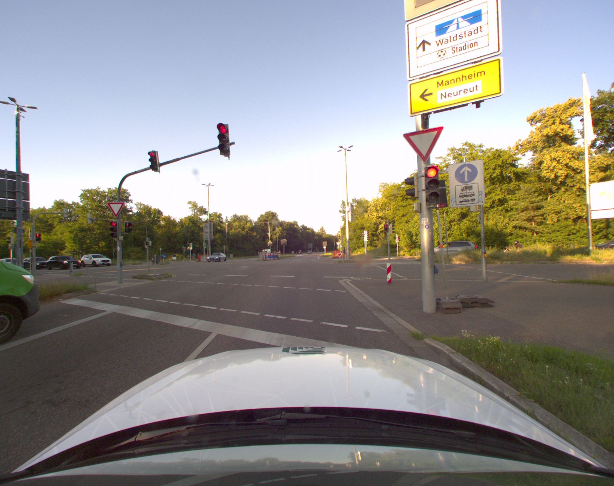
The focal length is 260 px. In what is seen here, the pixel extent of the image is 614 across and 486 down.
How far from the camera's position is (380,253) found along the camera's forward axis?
157 ft

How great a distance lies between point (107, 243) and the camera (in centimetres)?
6294

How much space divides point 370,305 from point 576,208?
40.2 metres

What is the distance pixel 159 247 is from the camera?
207 feet

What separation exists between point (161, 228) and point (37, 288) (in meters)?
69.4

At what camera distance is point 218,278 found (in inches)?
553

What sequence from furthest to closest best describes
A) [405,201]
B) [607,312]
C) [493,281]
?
[405,201] → [493,281] → [607,312]

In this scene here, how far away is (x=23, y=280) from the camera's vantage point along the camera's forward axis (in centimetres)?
468

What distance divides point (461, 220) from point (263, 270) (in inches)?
1344

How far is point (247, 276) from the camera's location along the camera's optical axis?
48.1 feet

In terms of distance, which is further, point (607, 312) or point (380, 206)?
point (380, 206)

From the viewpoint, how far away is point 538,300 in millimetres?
6474

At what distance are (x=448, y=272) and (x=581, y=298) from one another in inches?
261

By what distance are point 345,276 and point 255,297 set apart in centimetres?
592

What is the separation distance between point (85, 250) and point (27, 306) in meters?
86.0

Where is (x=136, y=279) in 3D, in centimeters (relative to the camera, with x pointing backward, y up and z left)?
(-1437, -204, 955)

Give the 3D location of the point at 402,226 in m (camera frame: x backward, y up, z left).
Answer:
(-50.39, 3.07, -17.92)

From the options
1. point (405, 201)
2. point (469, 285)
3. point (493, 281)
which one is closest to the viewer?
point (469, 285)

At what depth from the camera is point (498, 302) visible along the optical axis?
6.45m

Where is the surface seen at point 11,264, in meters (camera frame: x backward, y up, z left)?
(-4.54, -0.38, 5.28)

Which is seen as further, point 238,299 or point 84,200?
point 84,200

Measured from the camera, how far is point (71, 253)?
64058mm
